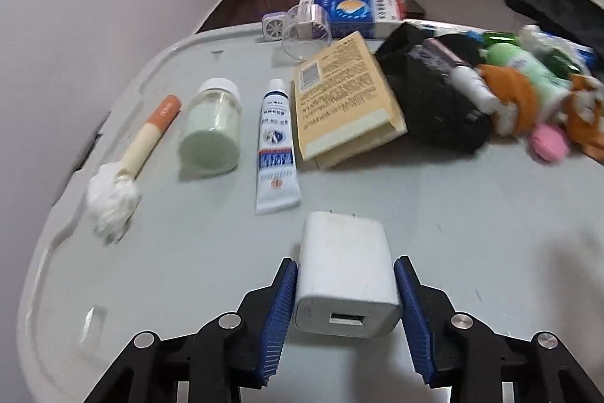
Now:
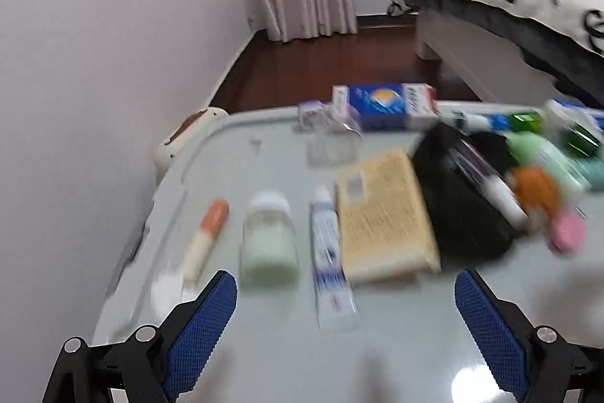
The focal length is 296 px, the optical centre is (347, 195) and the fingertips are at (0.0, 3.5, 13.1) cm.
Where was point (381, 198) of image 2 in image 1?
[337, 75]
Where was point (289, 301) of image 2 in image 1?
[227, 185]
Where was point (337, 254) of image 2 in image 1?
[284, 135]
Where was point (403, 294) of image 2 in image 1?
[358, 176]
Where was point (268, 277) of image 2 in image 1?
[206, 157]
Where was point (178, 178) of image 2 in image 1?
[137, 89]
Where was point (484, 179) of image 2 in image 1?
[452, 70]
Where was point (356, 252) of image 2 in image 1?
[305, 128]
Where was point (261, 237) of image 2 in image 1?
[201, 111]
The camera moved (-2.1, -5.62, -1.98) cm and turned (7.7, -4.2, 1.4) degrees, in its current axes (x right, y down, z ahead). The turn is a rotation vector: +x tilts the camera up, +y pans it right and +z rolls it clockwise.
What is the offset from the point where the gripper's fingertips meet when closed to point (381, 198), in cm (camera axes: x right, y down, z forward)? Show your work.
Same point in image 1: (337, 75)
Lens distortion: small
With the camera's turn undone = (337, 75) rotated by (-7.7, 4.2, -1.4) degrees = (356, 119)
Shift in y = 119 - 198 = -79 px
Pixels from centre = 119 - 195 = -76 px
Depth = (focal length * move down - pixels from centre * move ahead) / shift = (296 * (-5.62) - (-76) * (-1.98)) / (-79) = (-1663.52 - 150.48) / (-79) = -1814 / (-79) = 23.0 cm
Right of the camera = (x - centre x) * depth / focal length = (381 - 347) * 23.0 / 296 = 2.6 cm
Down from the camera = (y - centre y) * depth / focal length = (198 - 195) * 23.0 / 296 = 0.2 cm
From the fingertips = (right, down, depth) - fingertips = (2.6, 0.2, 23.0) - (0.0, 3.5, 13.1) = (2.6, -3.3, 9.9) cm
Between the fingers? no
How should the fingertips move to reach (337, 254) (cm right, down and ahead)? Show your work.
Same point in image 1: (284, 135)
Lens distortion: small
With the camera's turn undone = (284, 135) rotated by (-7.7, 4.2, -1.4) degrees = (306, 177)
Shift in y = 177 - 254 = -77 px
Pixels from centre = 177 - 195 = -18 px
Depth = (focal length * move down - pixels from centre * move ahead) / shift = (296 * (-5.62) - (-18) * (-1.98)) / (-77) = (-1663.52 - 35.64) / (-77) = -1699.16 / (-77) = 22.1 cm
Right of the camera = (x - centre x) * depth / focal length = (337 - 347) * 22.1 / 296 = -0.7 cm
Down from the camera = (y - centre y) * depth / focal length = (254 - 195) * 22.1 / 296 = 4.4 cm
From the fingertips = (right, down, depth) - fingertips = (-0.7, 4.4, 22.1) - (0.0, 3.5, 13.1) = (-0.7, 0.9, 9.0) cm
Between the fingers? no
